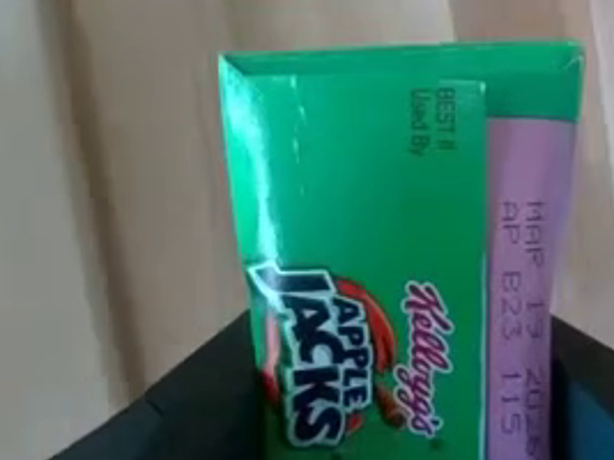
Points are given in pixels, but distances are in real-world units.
Measured point to point, the spot at pixel (x=336, y=198) and the spot at pixel (x=530, y=141) are 0.8 in apart.
In this image, the depth of the spot at pixel (x=93, y=290) is roughly 8.5 in.
Between the spot at pixel (x=336, y=198) and the spot at pixel (x=155, y=316), the one lying at greater depth is the spot at pixel (x=155, y=316).
A straight line from the spot at pixel (x=336, y=346) to the spot at pixel (x=497, y=141) would be 1.0 in long.
